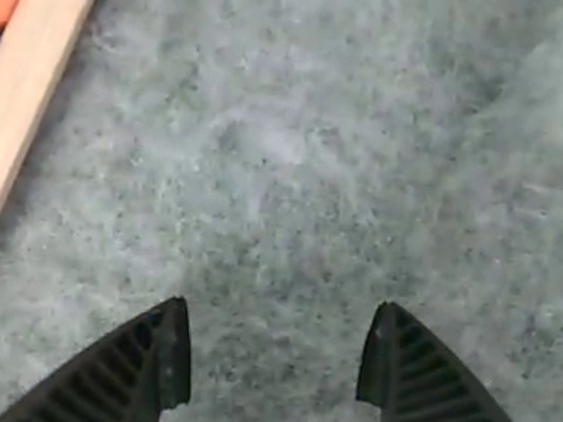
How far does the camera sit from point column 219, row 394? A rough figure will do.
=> About 134 mm.
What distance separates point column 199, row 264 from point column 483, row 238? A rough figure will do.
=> My estimate is 59 mm.
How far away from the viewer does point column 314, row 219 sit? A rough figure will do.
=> 137 mm or so.
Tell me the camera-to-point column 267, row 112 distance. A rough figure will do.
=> The depth is 133 mm.
